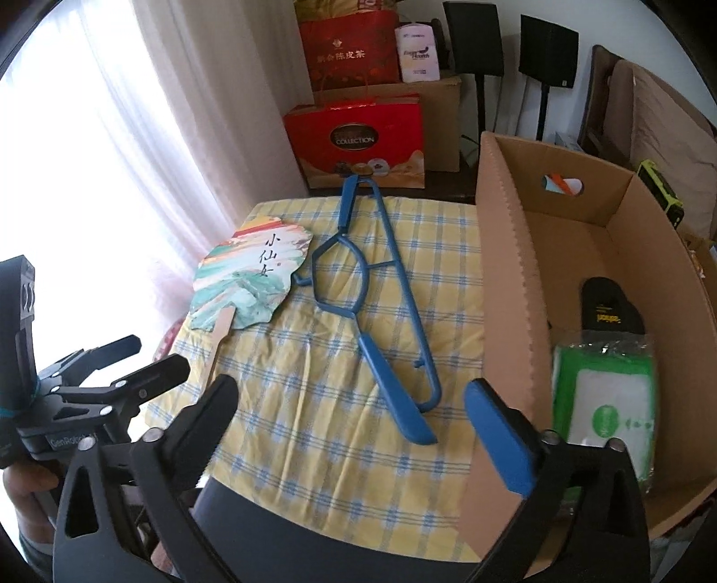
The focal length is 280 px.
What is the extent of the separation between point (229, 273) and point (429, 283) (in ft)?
0.86

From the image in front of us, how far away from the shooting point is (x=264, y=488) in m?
0.19

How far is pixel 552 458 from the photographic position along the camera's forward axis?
5.2 cm

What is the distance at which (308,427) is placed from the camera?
223 millimetres

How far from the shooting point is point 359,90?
1.750ft

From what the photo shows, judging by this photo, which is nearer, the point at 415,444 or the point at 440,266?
the point at 415,444

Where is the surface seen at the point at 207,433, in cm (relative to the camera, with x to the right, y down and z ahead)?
(-4.7, 4.4, 7.4)

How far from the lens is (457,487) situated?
171mm

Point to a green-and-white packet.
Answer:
[605,404]

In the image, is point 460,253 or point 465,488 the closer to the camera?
point 465,488

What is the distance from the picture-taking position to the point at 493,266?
22.6 centimetres

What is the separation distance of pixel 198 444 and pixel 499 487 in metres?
0.14

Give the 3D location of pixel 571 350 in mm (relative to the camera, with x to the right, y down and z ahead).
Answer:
(200, 48, 189)

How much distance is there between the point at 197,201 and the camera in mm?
402

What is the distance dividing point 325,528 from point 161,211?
51.6cm

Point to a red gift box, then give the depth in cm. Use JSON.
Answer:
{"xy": [359, 138], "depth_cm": 57.2}

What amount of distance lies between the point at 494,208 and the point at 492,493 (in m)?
0.23

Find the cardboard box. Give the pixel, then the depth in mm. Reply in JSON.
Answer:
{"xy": [507, 286], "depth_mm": 176}

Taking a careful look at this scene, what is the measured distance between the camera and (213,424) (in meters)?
0.08

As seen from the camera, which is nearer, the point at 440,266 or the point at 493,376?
the point at 493,376
